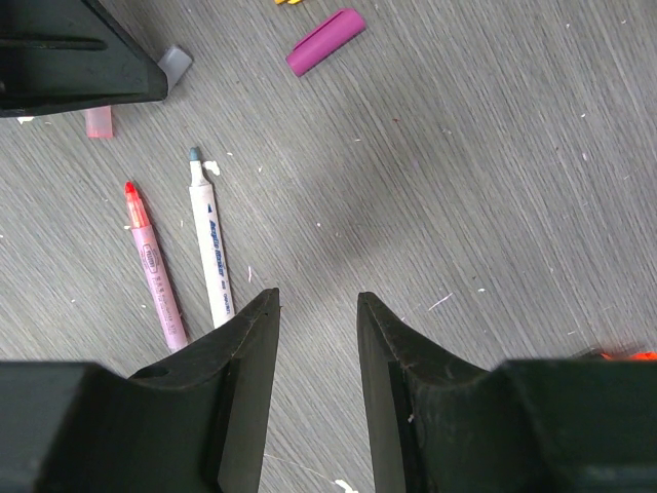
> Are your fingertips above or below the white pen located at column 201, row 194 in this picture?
In the picture, the fingertips are below the white pen located at column 201, row 194.
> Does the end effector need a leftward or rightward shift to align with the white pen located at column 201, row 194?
Looks like left.
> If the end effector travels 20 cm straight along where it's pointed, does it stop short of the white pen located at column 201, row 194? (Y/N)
N
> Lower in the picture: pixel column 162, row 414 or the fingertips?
In the picture, pixel column 162, row 414 appears lower than the fingertips.
